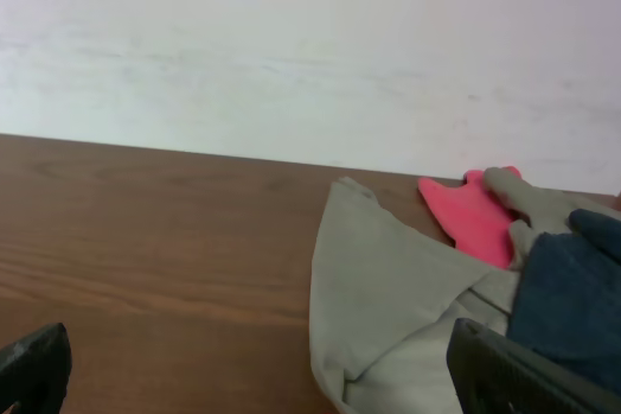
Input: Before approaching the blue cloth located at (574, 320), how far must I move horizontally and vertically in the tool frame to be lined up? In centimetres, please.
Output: Move the gripper 25.0 centimetres to the right and 13.2 centimetres down.
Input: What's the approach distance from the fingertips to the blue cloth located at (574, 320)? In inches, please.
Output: 6.6 inches ahead.
